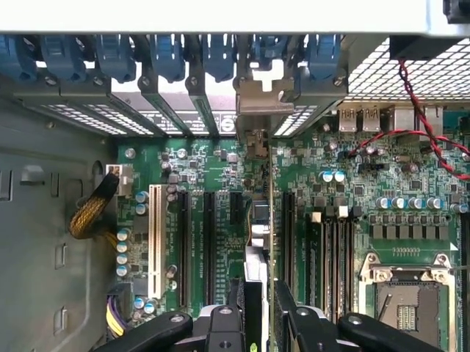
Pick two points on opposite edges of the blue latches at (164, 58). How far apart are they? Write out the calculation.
Physical span ≈ 1.1 cm
Endpoints: (153, 60), (182, 56)
Apparent span = √((182 − 153)² + (60 − 56)²) = 29 px
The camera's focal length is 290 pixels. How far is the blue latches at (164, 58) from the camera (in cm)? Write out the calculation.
Depth = focal length × physical span / apparent span = 290 × 1.1 / 29 = 11.0 cm
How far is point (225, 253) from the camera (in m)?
0.230
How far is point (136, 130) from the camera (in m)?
0.206
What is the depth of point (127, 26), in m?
0.081
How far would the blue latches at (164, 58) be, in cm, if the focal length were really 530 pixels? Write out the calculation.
Depth = focal length × physical span / apparent span = 530 × 1.1 / 29 = 20.1 cm
